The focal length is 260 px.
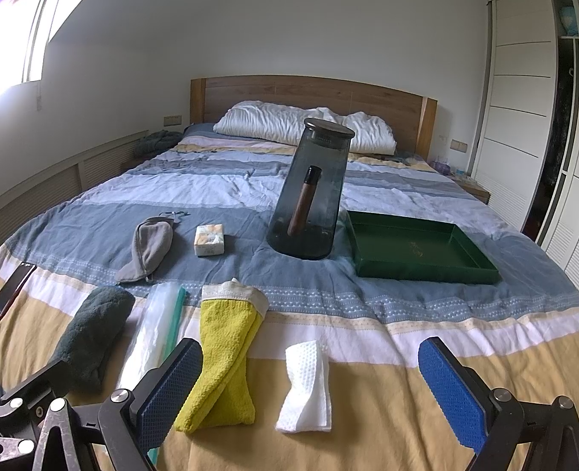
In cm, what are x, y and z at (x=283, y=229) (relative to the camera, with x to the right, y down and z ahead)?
(-1.1, -1.0, 47.9)

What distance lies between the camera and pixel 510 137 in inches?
51.16

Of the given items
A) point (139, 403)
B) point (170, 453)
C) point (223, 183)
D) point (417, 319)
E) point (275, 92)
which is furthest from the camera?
point (275, 92)

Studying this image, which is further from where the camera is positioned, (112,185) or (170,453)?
(112,185)

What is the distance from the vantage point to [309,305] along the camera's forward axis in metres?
0.355

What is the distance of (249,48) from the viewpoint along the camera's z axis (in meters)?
1.588

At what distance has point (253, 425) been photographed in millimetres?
205

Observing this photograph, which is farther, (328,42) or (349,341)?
(328,42)

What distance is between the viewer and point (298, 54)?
62.83 inches

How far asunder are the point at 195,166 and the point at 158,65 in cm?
142.4

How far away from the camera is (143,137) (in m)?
1.859

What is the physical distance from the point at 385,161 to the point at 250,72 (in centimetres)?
116.6

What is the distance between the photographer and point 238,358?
24.8 cm

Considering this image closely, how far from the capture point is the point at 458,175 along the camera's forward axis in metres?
1.761

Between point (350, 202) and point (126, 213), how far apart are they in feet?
2.004

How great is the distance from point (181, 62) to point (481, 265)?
2248mm

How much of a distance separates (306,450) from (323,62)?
2.047 m

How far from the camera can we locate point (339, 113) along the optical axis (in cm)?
172.6

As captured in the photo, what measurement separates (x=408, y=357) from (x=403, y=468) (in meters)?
0.144

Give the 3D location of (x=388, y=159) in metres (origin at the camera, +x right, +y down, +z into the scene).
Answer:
(0.564, -0.457, 1.432)

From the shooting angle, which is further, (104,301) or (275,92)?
(275,92)

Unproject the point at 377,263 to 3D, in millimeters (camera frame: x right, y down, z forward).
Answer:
(143, 44, 415)

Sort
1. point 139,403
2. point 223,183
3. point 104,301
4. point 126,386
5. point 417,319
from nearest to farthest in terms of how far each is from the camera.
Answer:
point 139,403
point 126,386
point 104,301
point 417,319
point 223,183
